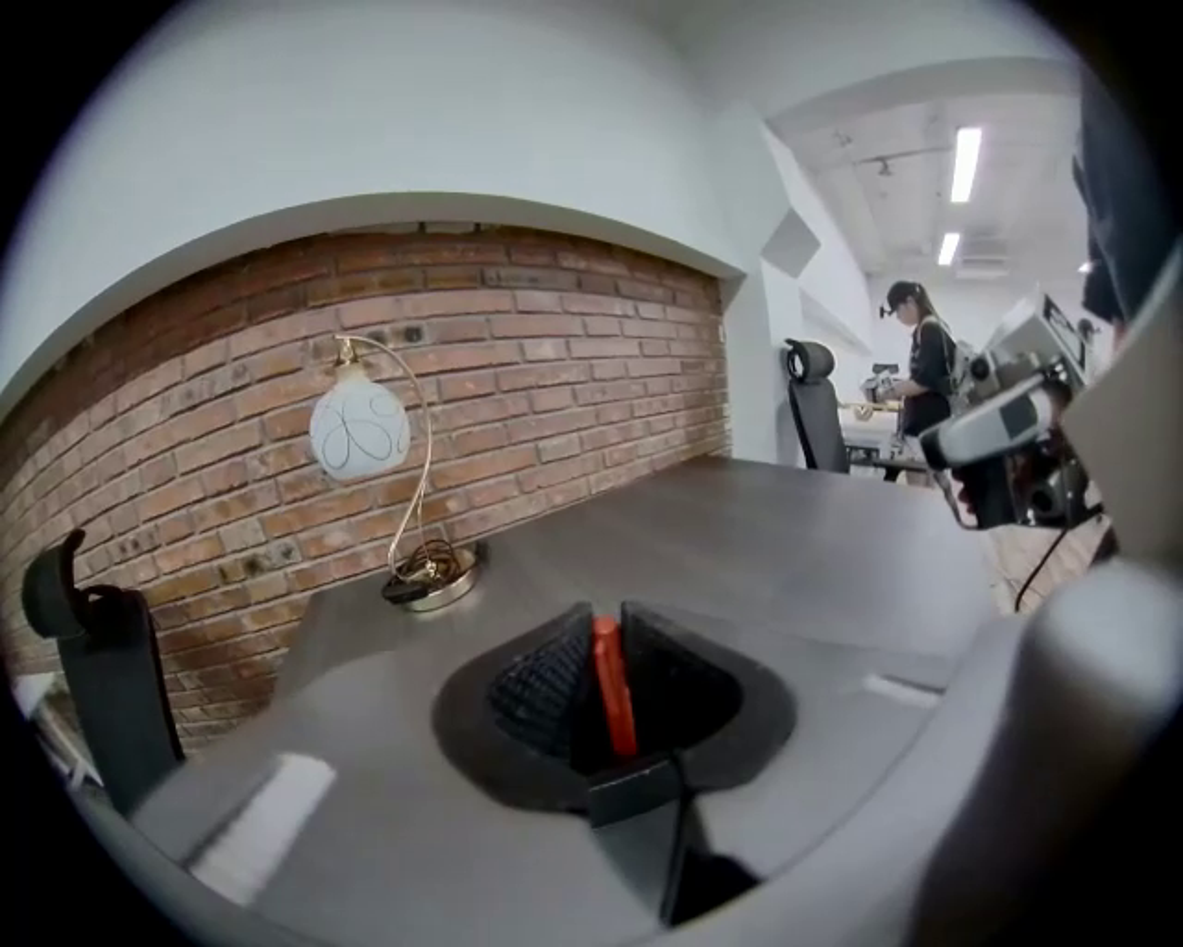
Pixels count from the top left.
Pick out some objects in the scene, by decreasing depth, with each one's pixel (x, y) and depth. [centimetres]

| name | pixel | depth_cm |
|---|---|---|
| black office chair | [814, 404] | 82.5 |
| table lamp | [359, 428] | 25.8 |

